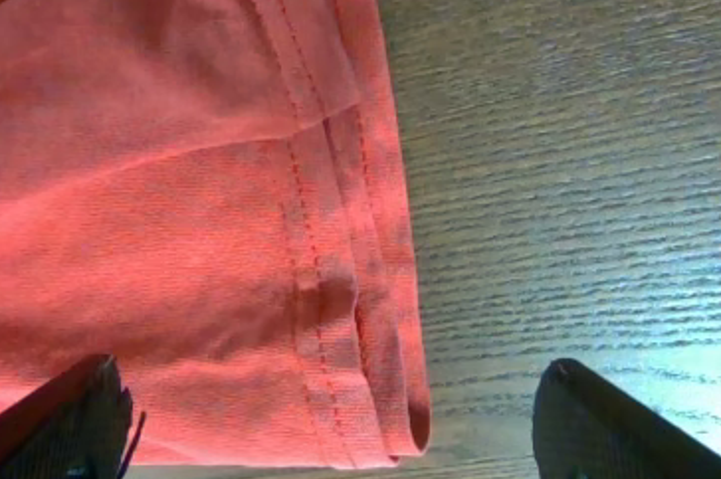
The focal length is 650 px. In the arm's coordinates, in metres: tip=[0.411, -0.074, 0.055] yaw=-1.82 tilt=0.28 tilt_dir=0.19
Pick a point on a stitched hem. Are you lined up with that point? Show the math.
Stitched hem: at (327, 192)
Going straight down, the gripper lands at: (359, 263)
Gap right in the image ≈ -0.008 m
Gap up in the image ≈ 0.018 m
Image right, in the arm's axes = (cos(yaw), sin(yaw)) = (cos(-1.82), sin(-1.82)) = (-0.247, -0.969)
Image up, in the arm's axes = (-sin(yaw), cos(yaw)) = (0.969, -0.247)
Move = gap right × image right + gap up × image up = -0.008 × (-0.247, -0.969) + 0.018 × (0.969, -0.247) = (0.019, 0.003) m
New position = tip + move = (0.411, -0.074) + (0.019, 0.003) = (0.430, -0.071) m
Distance to move = √(0.019² + 0.003²) = 0.019 m
Lined up (within 0.02 m)? 0.019 < 0.02, so yes
